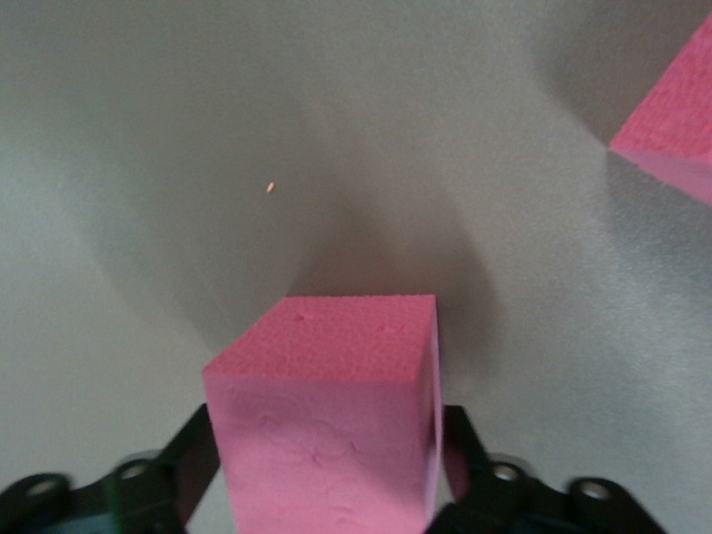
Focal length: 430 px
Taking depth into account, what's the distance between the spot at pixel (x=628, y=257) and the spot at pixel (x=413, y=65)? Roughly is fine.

Around 0.09 meters, point to point.

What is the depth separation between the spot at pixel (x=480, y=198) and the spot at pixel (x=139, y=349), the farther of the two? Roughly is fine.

0.05 meters more distance.

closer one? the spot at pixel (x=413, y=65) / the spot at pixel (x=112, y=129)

The spot at pixel (x=413, y=65), it seems.

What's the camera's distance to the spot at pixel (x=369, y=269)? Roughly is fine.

Roughly 0.16 meters from the viewpoint.

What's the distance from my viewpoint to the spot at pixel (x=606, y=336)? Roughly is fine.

Roughly 0.15 meters.

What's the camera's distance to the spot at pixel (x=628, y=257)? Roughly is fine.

Somewhere near 0.14 meters.

